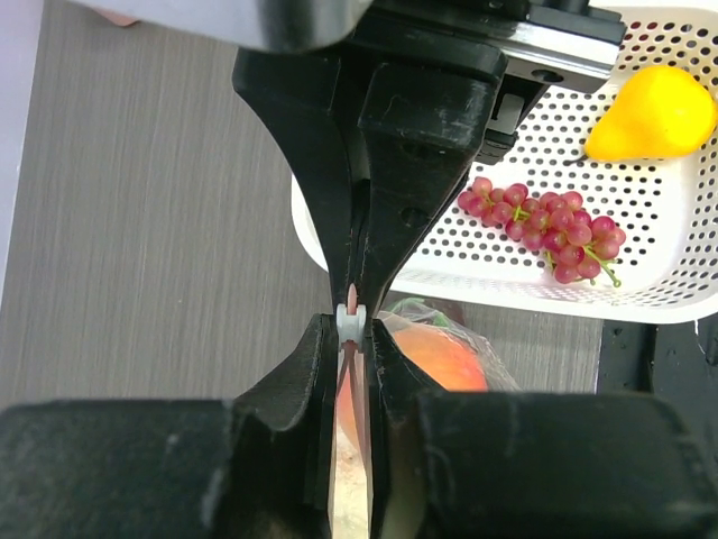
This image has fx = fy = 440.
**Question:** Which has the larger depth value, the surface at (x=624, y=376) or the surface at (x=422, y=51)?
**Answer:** the surface at (x=624, y=376)

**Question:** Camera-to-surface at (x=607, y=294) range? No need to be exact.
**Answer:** about 0.37 metres

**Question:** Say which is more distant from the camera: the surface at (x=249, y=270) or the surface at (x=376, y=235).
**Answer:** the surface at (x=249, y=270)

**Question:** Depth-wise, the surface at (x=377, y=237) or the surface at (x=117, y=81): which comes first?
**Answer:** the surface at (x=377, y=237)

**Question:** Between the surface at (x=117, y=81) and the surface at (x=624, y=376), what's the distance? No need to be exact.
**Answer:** about 0.65 metres

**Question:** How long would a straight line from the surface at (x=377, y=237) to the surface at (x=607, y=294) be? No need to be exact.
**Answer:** about 0.32 metres

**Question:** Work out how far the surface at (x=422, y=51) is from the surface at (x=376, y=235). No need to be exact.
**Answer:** about 0.06 metres

